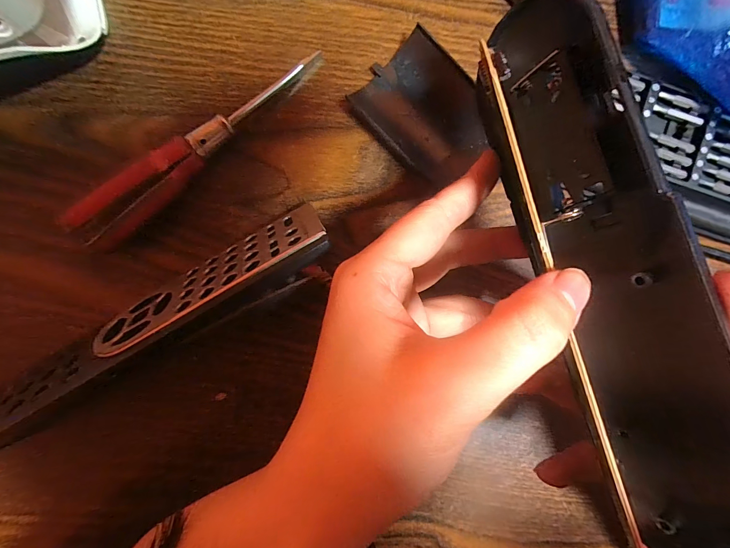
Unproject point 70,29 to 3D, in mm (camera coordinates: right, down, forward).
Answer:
(-137, -114, 156)

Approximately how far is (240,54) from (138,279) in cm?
12.4

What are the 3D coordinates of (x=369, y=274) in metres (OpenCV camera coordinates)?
(0.001, 0.000, 0.108)

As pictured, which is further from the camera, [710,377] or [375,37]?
[375,37]

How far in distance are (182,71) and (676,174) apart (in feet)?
0.836

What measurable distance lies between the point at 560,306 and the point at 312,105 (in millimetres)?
151

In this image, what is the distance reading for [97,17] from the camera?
0.525 ft

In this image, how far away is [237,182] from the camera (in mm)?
171

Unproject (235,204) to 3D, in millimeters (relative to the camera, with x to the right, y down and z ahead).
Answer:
(-67, -36, 173)

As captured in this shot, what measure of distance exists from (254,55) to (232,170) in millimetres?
59

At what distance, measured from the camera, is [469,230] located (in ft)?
0.451

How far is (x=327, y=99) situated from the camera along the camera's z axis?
173mm

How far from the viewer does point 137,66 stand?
16.6cm

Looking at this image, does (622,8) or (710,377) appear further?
(622,8)

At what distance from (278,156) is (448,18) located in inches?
4.51

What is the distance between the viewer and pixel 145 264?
0.167 meters

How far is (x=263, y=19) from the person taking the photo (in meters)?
0.170

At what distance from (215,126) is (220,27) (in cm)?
5.6

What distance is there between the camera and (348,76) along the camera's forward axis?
0.571 feet

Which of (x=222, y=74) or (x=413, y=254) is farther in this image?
(x=222, y=74)

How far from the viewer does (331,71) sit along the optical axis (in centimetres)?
17.4
